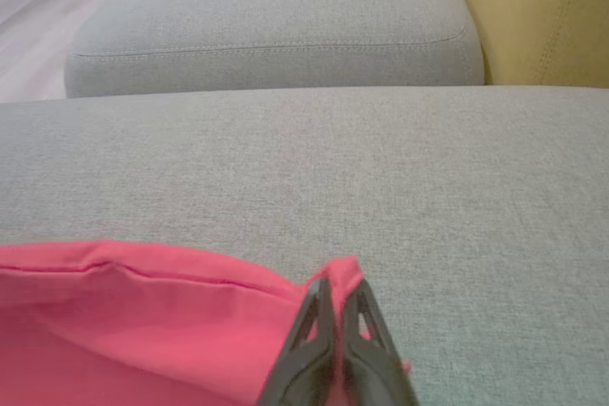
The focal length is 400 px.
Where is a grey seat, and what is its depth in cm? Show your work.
Pixel: (252, 11)
Edges: (93, 16), (465, 4)
Size in pixels = √((465 - 93)² + (16 - 4)²) = 372 px
True size ≈ 49.7 cm
Distance = focal length · true size / size in pixels = 400 · 49.7 / 372 = 53.4 cm
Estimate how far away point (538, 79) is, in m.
0.452
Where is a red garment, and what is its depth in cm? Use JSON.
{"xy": [43, 372], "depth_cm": 15.1}
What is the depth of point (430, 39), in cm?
47.3
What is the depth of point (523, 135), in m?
0.266
